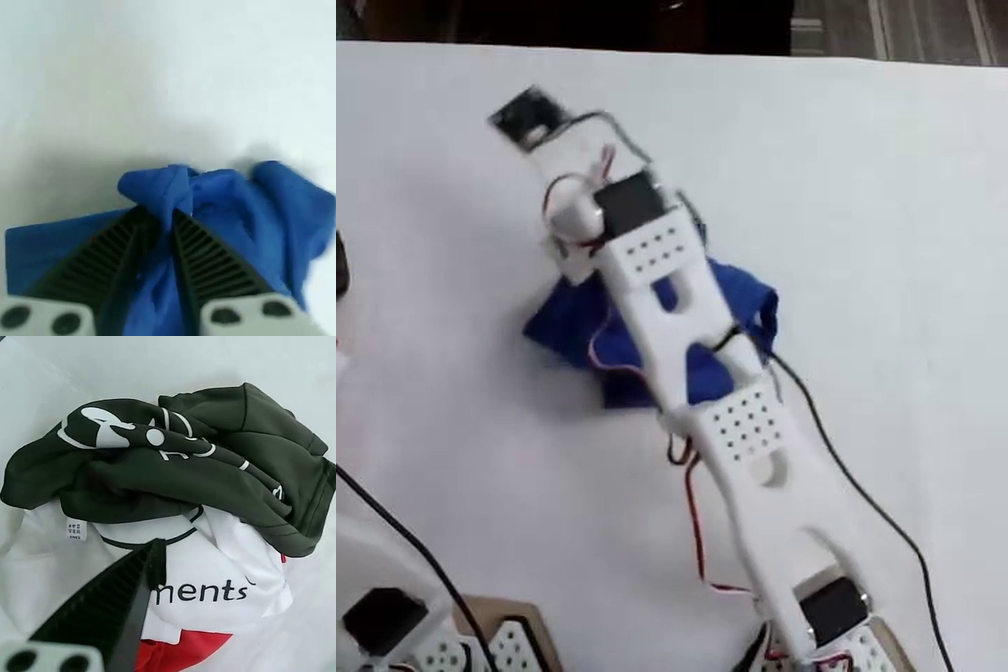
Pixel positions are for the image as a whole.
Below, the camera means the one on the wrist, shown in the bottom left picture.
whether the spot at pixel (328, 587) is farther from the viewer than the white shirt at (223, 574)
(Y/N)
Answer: Y
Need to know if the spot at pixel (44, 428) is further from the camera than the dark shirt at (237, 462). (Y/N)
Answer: Y
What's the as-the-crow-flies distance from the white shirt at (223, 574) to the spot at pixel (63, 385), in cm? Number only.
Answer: 25.9
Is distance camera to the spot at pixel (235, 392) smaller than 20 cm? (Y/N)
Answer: N
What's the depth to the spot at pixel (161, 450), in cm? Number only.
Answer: 20.0
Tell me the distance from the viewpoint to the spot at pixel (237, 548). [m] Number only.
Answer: 0.193
